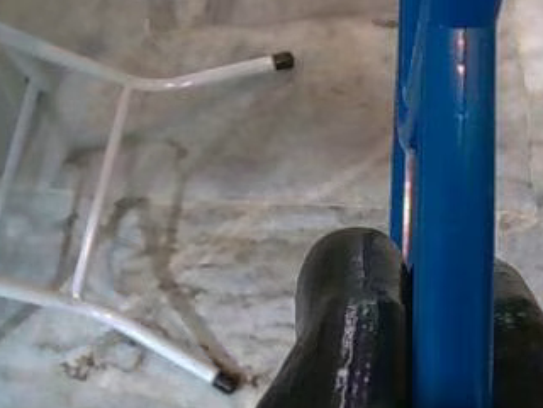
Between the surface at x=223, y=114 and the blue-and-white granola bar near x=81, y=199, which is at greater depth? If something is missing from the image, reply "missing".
missing
More than 40 mm between the camera and the blue bar near x=452, y=169? Reply YES or NO. If something is missing from the image, reply "missing".
YES
Work out how far the surface at x=321, y=196 is from the camera's viewpoint. A rough figure will do.
The image puts the surface at x=321, y=196 at a depth of 958 mm.
Find the distance between the surface at x=165, y=249 and the camera. A rough figure will do.
The distance from the camera to the surface at x=165, y=249 is 1079 mm.
